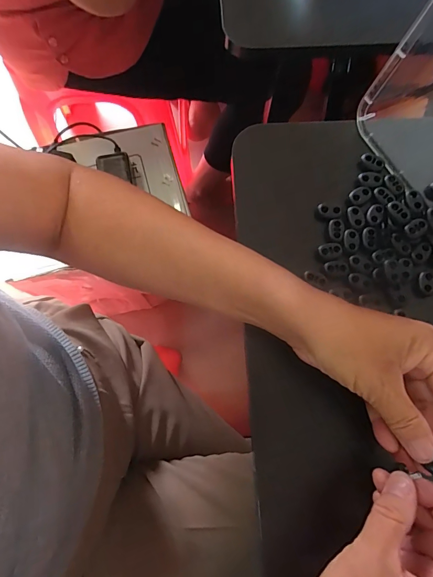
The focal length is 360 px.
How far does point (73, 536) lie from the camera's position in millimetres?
318

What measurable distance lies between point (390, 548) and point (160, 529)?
24.4 cm

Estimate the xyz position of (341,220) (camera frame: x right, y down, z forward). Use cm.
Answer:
(10.8, -5.9, 31.3)

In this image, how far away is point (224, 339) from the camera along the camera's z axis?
1126 millimetres

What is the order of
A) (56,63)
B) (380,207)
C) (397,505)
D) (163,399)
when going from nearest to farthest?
(397,505), (380,207), (163,399), (56,63)

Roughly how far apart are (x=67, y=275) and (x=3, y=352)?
0.426m

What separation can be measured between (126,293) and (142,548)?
553 mm

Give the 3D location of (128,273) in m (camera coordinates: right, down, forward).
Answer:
(-0.067, -0.012, 0.276)

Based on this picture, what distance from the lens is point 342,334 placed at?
227 millimetres

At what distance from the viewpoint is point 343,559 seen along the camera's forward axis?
0.216 metres

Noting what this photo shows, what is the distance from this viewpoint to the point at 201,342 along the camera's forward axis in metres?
1.136

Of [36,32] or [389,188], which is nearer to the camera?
[389,188]

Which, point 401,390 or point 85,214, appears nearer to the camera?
point 401,390

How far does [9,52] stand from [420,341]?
71.4cm

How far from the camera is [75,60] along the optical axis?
1.908 ft

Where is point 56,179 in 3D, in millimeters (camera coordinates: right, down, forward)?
(-116, -79, 264)

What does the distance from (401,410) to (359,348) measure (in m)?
0.047

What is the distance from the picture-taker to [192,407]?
46.1 centimetres

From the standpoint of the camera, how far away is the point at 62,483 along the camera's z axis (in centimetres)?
28.7

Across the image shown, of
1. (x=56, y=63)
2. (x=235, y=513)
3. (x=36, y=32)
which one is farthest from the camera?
(x=56, y=63)

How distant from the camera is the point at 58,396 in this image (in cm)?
29.9

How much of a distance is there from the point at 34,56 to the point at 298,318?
61.7cm
